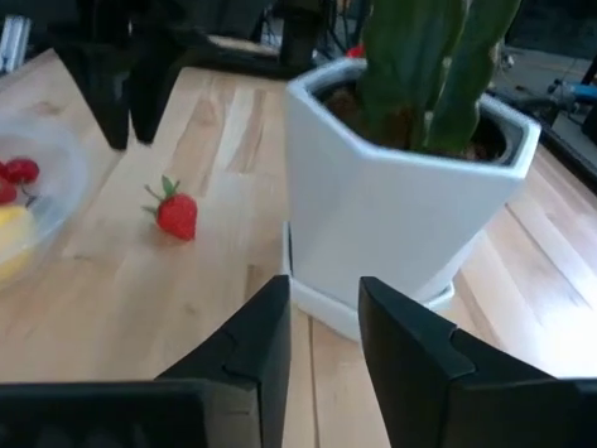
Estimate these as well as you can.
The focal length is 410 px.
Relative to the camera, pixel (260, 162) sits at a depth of 42.7 centimeters.
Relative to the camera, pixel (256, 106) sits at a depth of 53.7 centimeters.
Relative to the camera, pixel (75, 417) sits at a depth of 3.6 centimeters.
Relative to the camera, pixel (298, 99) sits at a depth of 21.5 centimeters.
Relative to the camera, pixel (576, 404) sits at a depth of 3.8 centimeters.
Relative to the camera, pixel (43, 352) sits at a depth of 22.6 centimeters.
